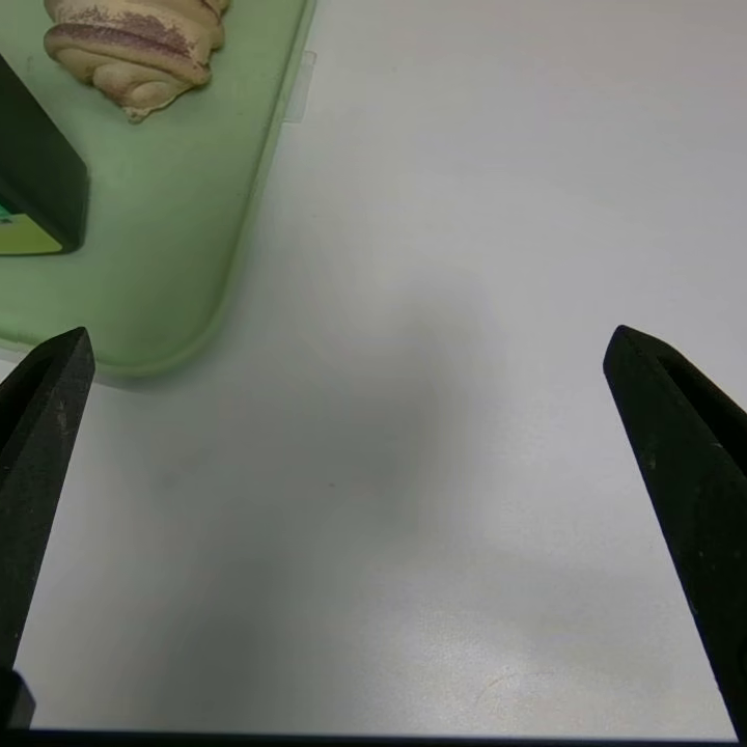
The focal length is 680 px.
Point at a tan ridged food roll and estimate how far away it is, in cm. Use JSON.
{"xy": [133, 45], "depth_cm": 22.3}
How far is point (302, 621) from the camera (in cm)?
22.0
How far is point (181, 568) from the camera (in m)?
0.23
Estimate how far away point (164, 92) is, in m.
0.24
